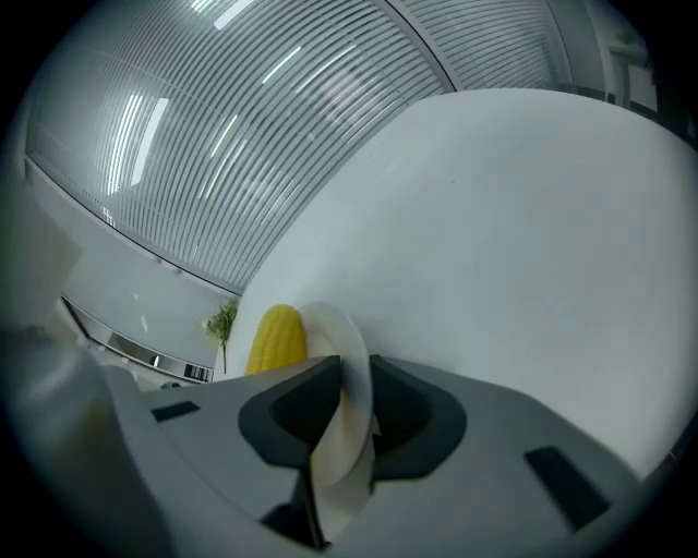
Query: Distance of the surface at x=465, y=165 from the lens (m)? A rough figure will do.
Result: Estimated at 0.12 m.
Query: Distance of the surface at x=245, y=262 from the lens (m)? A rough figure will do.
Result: Estimated at 0.55 m.
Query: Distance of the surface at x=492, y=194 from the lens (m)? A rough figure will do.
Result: Estimated at 0.09 m.
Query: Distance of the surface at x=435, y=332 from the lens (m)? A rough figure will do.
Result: Estimated at 0.09 m.
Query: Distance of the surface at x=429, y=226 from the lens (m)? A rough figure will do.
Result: Estimated at 0.13 m.
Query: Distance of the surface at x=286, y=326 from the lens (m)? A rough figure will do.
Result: Estimated at 0.14 m.
